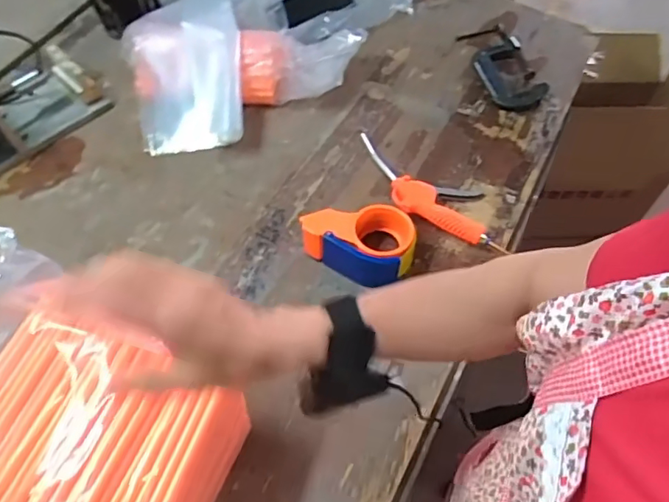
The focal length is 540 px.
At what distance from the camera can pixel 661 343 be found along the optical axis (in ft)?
0.776

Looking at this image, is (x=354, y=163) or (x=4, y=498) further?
(x=354, y=163)

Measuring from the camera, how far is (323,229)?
0.689 meters

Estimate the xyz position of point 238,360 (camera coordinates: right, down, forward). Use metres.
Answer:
(-0.066, 0.076, 0.378)

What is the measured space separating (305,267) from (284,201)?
113 mm

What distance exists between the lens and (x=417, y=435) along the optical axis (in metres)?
0.607

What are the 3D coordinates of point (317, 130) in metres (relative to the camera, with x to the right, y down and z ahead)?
(-0.026, -0.189, 0.863)

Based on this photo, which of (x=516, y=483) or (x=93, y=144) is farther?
(x=93, y=144)

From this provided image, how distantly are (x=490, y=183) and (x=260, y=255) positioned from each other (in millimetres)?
343

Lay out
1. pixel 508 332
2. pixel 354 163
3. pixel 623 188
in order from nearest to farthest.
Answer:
pixel 508 332
pixel 354 163
pixel 623 188

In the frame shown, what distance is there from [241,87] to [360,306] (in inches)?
21.50

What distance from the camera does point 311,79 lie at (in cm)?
84.4

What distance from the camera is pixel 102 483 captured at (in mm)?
436

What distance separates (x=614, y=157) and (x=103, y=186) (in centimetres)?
116.4

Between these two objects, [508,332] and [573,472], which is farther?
[508,332]

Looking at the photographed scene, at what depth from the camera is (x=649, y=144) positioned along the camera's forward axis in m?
1.312

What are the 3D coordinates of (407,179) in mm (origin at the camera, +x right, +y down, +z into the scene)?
(101, -99, 753)

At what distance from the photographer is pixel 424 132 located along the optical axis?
846mm

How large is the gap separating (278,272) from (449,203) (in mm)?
252

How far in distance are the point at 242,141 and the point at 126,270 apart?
19.59 inches

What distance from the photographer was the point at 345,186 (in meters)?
0.801

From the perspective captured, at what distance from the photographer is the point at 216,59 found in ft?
2.730

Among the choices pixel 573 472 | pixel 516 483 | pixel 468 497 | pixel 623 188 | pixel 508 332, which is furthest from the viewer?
pixel 623 188
